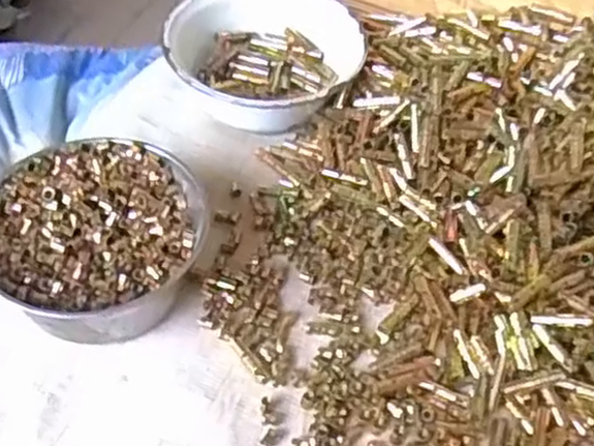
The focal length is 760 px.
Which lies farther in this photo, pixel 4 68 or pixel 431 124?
pixel 4 68

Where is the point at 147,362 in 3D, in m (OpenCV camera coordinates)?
(-0.104, 0.097, 0.525)

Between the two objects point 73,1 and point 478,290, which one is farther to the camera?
point 73,1

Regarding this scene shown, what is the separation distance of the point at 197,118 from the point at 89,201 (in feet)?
0.622

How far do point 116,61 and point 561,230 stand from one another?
0.602m

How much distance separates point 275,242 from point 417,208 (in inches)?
4.66

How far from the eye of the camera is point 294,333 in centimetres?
54.5

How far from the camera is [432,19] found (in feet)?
2.394

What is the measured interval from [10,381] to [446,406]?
0.970 ft

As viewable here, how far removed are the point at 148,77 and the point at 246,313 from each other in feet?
0.947

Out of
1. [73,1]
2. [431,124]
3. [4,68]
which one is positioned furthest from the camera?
[73,1]

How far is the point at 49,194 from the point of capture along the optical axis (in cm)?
53.4

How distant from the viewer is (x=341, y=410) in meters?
0.502

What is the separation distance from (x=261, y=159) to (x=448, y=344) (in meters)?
0.229

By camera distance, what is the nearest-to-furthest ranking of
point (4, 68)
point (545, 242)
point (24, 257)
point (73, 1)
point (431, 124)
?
point (24, 257)
point (545, 242)
point (431, 124)
point (4, 68)
point (73, 1)

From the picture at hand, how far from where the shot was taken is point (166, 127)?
0.687 metres

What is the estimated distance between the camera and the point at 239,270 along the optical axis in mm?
575

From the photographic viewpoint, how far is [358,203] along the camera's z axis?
24.16 inches

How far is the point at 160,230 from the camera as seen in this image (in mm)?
543

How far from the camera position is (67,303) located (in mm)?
507

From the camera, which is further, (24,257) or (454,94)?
(454,94)

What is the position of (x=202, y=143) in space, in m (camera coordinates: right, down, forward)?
(-0.085, -0.072, 0.680)

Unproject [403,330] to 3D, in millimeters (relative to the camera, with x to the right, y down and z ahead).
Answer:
(76, 77, 545)
